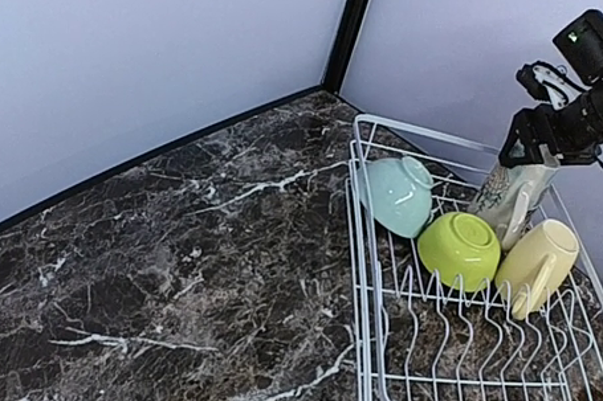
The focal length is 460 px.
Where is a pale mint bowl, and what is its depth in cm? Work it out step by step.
Location: (400, 180)
Opposite edges: (394, 158), (394, 233)
Size in the image = 233 - 158 = 75 px
True size ~ 9.4 cm
Distance = focal length * true size / size in the image = 460 * 9.4 / 75 = 57.7 cm
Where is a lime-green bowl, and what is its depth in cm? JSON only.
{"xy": [459, 246], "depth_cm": 50.8}
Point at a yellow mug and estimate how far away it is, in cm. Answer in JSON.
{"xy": [536, 266], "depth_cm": 46.9}
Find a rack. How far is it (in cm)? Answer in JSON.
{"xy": [449, 368], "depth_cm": 47.5}
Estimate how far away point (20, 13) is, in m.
0.37
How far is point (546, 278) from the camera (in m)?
0.46
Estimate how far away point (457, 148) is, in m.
0.78
